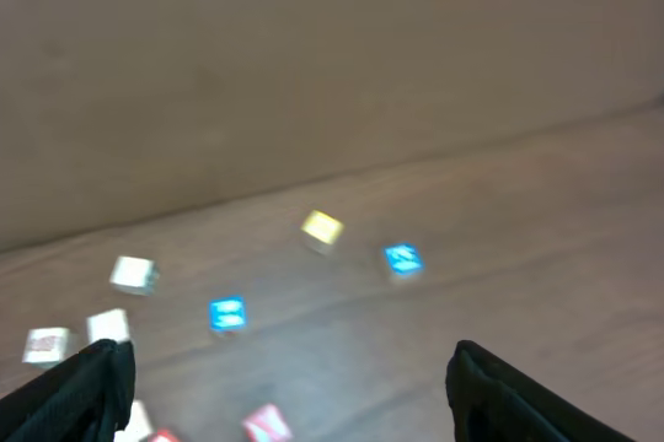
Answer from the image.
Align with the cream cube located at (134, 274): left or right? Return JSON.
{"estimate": "left"}
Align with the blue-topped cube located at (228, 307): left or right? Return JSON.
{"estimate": "left"}
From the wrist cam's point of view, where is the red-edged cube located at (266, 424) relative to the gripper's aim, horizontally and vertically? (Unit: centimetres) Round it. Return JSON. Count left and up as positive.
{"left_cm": 1, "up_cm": -23}
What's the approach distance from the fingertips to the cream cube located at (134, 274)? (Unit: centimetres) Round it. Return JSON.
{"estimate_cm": 27}
